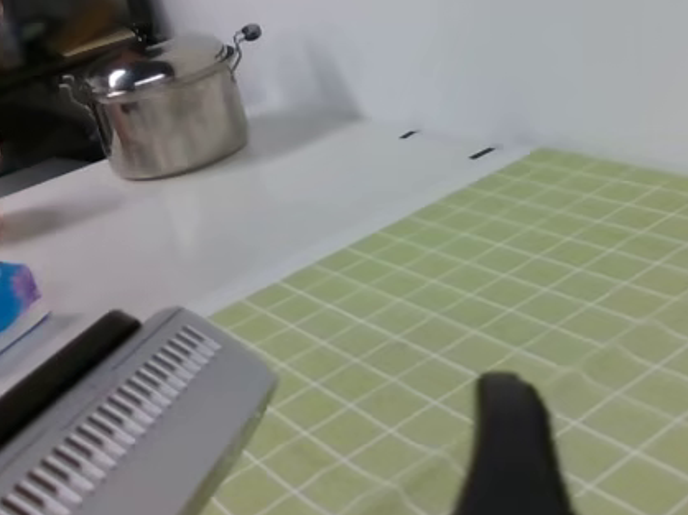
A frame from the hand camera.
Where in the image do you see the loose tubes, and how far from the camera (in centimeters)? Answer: I don't see any loose tubes in this image.
Is there a steel pot in view? (Y/N) Answer: Y
